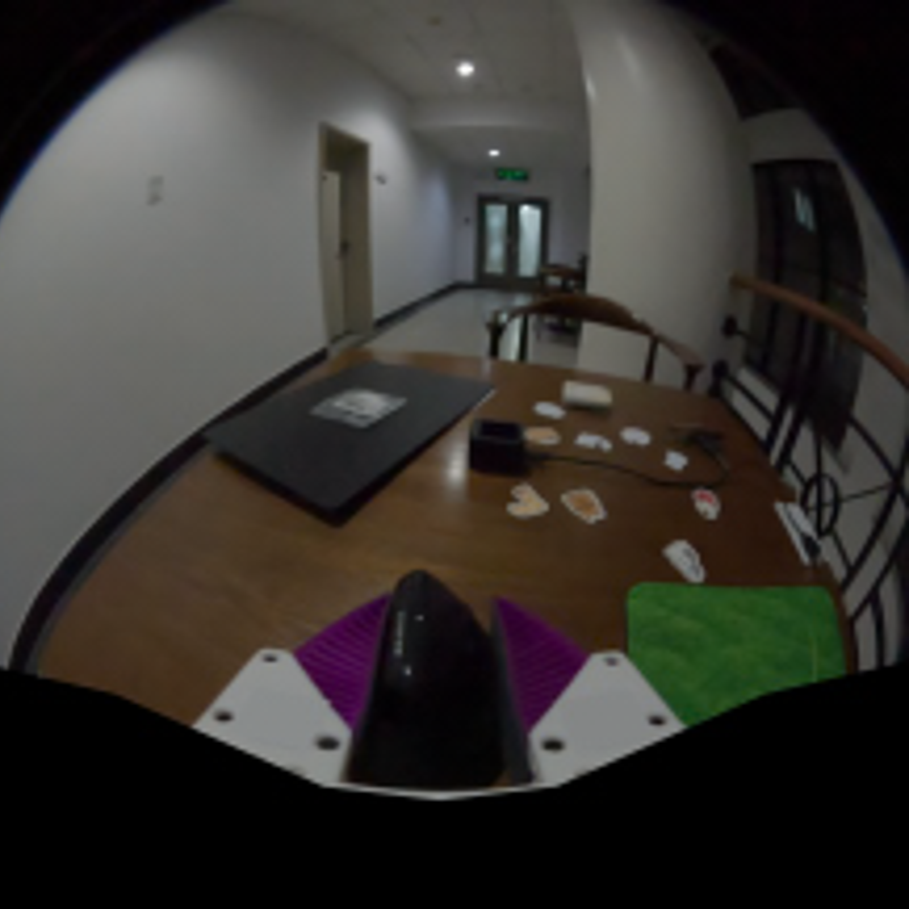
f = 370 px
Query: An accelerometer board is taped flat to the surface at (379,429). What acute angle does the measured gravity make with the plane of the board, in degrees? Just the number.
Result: 87
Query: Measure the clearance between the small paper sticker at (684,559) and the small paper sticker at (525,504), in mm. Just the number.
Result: 105
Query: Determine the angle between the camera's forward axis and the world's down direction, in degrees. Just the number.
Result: 58
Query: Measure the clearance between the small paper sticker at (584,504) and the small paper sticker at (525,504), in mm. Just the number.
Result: 20
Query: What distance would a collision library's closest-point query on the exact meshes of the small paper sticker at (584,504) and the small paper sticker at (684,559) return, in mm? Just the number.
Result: 59
